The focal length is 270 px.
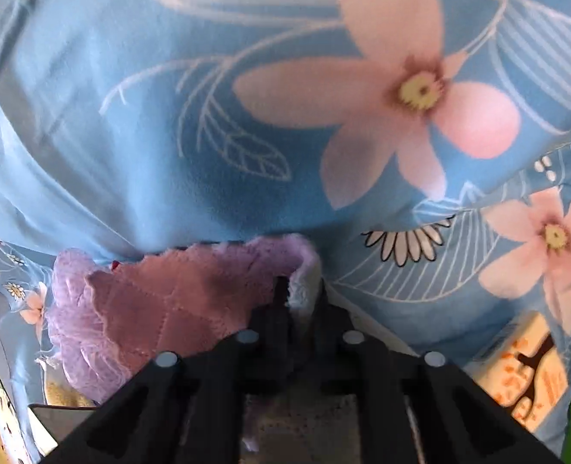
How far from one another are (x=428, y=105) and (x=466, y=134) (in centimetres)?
2.3

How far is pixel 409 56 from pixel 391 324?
4.52 inches

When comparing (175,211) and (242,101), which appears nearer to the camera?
(242,101)

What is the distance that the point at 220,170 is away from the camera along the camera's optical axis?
0.10 m

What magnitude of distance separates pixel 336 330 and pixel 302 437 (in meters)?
0.04

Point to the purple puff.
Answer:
[67,312]

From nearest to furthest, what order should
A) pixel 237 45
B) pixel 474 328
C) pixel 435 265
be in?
1. pixel 237 45
2. pixel 474 328
3. pixel 435 265

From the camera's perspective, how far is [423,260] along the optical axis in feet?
0.41

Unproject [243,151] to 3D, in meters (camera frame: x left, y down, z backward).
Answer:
(0.016, -0.029, -0.092)

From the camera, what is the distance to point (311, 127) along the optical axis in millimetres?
85

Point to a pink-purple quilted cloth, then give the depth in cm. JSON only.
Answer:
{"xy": [162, 308], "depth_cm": 11.3}

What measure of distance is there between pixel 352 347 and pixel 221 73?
0.310 ft

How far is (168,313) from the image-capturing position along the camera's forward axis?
11.1cm

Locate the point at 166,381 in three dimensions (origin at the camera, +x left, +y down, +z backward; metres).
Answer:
(0.037, 0.046, -0.065)

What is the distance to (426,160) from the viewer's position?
9.9cm

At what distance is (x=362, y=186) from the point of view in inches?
4.24

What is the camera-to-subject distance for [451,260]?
119 millimetres

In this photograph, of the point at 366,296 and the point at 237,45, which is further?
the point at 366,296

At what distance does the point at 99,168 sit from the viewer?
4.00 inches
